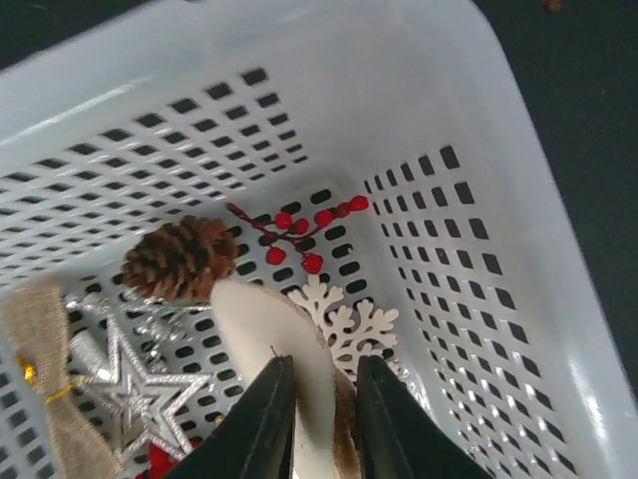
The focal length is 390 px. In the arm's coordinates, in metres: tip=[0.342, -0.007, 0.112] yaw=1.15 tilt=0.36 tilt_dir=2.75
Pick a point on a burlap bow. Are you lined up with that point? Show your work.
Burlap bow: at (34, 314)
Spot straight below the gripper: (326, 376)
Error right in the picture ≈ -0.143 m
Error up in the picture ≈ -0.010 m, ignoring height (the point only appears above the landing spot because of the viewpoint)
Picture right, in the arm's axes = (cos(yaw), sin(yaw)) = (cos(1.15), sin(1.15)) = (0.408, 0.913)
Picture up, in the arm's axes = (-sin(yaw), cos(yaw)) = (-0.913, 0.408)
Move = error right × picture right + error up × picture up = -0.143 × (0.408, 0.913) + (-0.010) × (-0.913, 0.408) = (-0.049, -0.135) m
New position = tip + move = (0.342, -0.007) + (-0.049, -0.135) = (0.293, -0.142) m
Distance to move = √((-0.049)² + (-0.135)²) = 0.144 m
Lined up (within 0.02 m)? 0.144 ≥ 0.02, so no
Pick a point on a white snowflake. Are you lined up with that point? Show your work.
White snowflake: at (362, 334)
Spot straight below the gripper: (326, 376)
Error right in the picture ≈ 0.017 m
Error up in the picture ≈ -0.022 m, ignoring height (the point only appears above the landing spot because of the viewpoint)
Picture right, in the arm's axes = (cos(yaw), sin(yaw)) = (cos(1.15), sin(1.15)) = (0.408, 0.913)
Picture up, in the arm's axes = (-sin(yaw), cos(yaw)) = (-0.913, 0.408)
Move = error right × picture right + error up × picture up = 0.017 × (0.408, 0.913) + (-0.022) × (-0.913, 0.408) = (0.027, 0.007) m
New position = tip + move = (0.342, -0.007) + (0.027, 0.007) = (0.369, 0.000) m
Distance to move = √(0.027² + 0.007²) = 0.028 m
Lined up (within 0.02 m)? 0.028 ≥ 0.02, so no
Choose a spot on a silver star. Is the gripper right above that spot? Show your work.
Silver star: at (143, 399)
Spot straight below the gripper: (326, 376)
Error right in the picture ≈ -0.094 m
Error up in the picture ≈ -0.055 m
Picture right, in the arm's axes = (cos(yaw), sin(yaw)) = (cos(1.15), sin(1.15)) = (0.408, 0.913)
Picture up, in the arm's axes = (-sin(yaw), cos(yaw)) = (-0.913, 0.408)
Move = error right × picture right + error up × picture up = -0.094 × (0.408, 0.913) + (-0.055) × (-0.913, 0.408) = (0.012, -0.108) m
New position = tip + move = (0.342, -0.007) + (0.012, -0.108) = (0.354, -0.115) m
Distance to move = √(0.012² + (-0.108)²) = 0.109 m
Lined up (within 0.02 m)? 0.109 ≥ 0.02, so no
